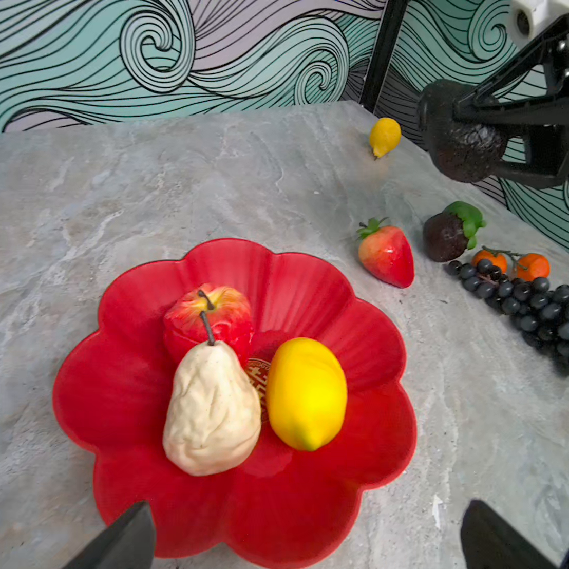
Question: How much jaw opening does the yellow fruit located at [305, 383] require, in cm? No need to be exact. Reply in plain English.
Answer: For the yellow fruit located at [305, 383], the width is 6 centimeters.

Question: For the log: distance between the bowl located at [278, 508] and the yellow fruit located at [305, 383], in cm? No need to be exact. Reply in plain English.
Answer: Straight-line distance, the bowl located at [278, 508] to the yellow fruit located at [305, 383]: 8 centimeters.

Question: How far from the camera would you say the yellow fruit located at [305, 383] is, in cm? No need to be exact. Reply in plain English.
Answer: Relative to the camera, the yellow fruit located at [305, 383] sits at a depth of 24 centimeters.

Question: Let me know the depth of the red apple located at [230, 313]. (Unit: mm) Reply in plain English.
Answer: From where the picture was taken, the red apple located at [230, 313] is about 257 millimeters away.

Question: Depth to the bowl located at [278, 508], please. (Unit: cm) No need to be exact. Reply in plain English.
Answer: The range from the camera to the bowl located at [278, 508] is 23 centimeters.

